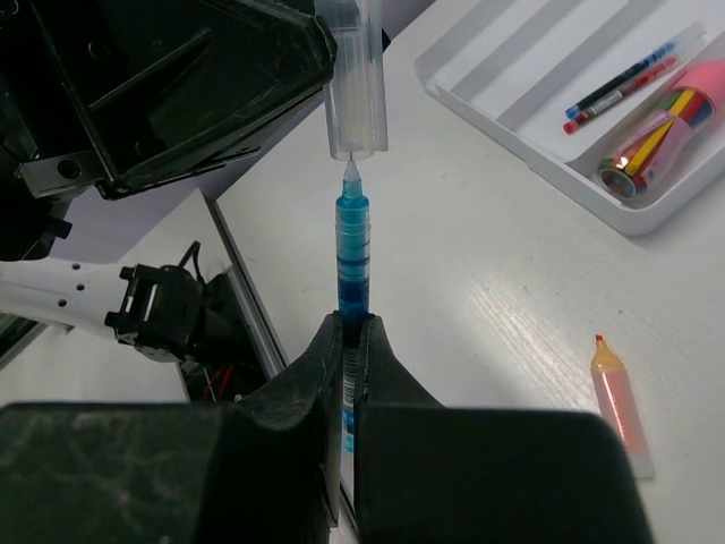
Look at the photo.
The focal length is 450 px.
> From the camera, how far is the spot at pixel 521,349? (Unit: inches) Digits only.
14.9
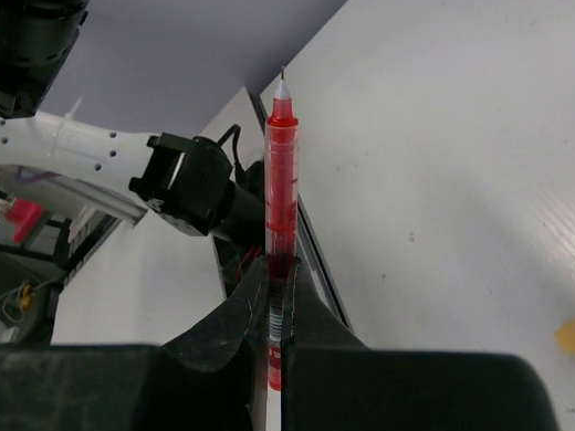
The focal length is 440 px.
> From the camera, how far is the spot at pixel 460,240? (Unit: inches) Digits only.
12.8
